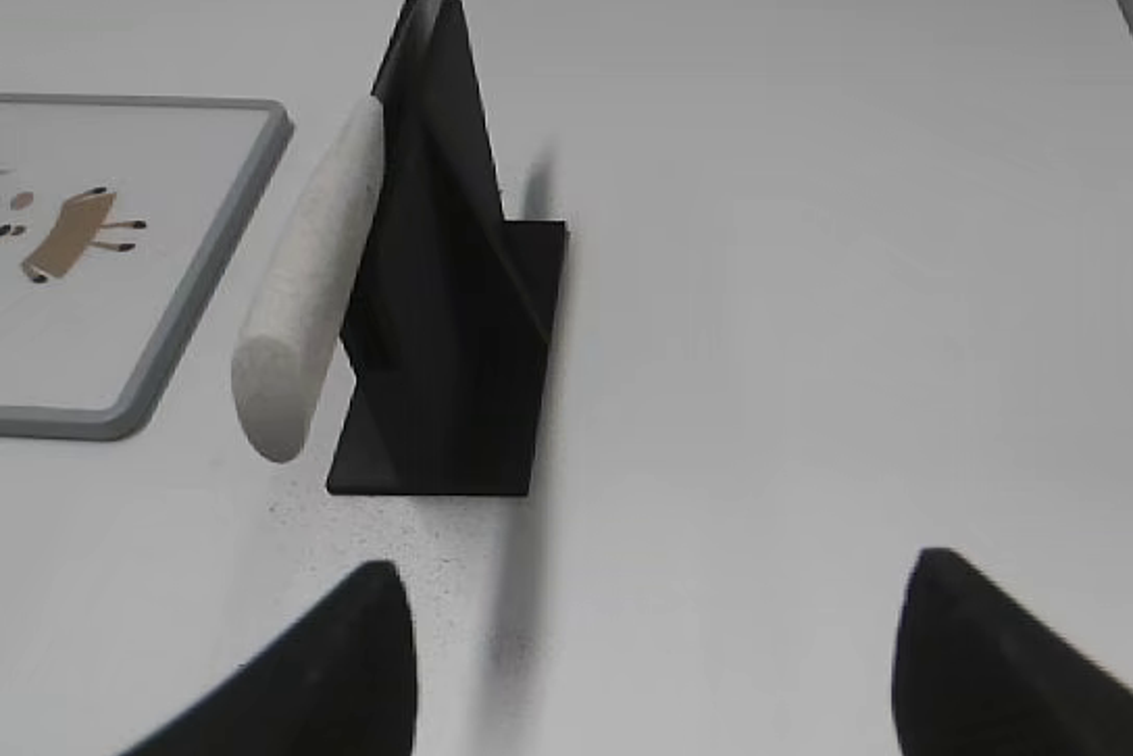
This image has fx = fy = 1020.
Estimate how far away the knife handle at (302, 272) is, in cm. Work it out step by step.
True size ≈ 2.1 cm
Edge pixels: (270, 262), (350, 287)
Size in the image = √((350 - 270)² + (287 - 262)²) = 84 px
Depth = focal length · true size / size in the image = 1020 · 2.1 / 84 = 25.5 cm
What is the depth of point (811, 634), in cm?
35.8
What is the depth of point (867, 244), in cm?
48.0
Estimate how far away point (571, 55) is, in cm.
58.7
